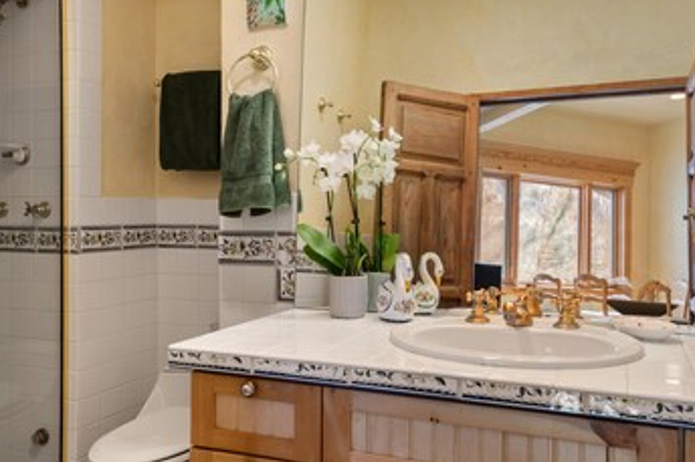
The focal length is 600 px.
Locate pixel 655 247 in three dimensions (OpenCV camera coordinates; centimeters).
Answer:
(79, 4, 148)

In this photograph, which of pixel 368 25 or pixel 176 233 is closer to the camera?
pixel 368 25

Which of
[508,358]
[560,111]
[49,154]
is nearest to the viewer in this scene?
[508,358]

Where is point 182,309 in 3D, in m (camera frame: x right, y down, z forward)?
(-0.67, 0.32, 2.58)

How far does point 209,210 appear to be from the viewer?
2536 millimetres

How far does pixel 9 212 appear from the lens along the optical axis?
217cm

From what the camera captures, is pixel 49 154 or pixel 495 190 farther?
pixel 49 154

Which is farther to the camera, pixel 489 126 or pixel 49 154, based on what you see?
pixel 49 154

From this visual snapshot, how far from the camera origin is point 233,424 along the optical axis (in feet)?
4.33

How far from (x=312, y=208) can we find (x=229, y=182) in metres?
0.27

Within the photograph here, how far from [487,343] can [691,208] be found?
23.8 inches

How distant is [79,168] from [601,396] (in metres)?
1.97

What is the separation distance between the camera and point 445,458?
3.72 ft

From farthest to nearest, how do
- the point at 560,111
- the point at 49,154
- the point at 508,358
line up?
1. the point at 49,154
2. the point at 560,111
3. the point at 508,358

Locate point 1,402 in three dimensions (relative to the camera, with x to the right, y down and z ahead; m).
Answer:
(-1.17, 0.58, 2.18)

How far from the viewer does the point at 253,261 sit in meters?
1.99

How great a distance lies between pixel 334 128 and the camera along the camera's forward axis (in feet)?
6.11

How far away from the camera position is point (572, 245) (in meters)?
1.55

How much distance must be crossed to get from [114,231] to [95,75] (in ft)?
1.94

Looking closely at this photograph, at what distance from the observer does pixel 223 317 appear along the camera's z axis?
202 centimetres

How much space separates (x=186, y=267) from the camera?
257cm

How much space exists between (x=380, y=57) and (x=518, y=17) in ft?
1.37

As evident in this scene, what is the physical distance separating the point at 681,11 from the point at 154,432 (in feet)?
6.38
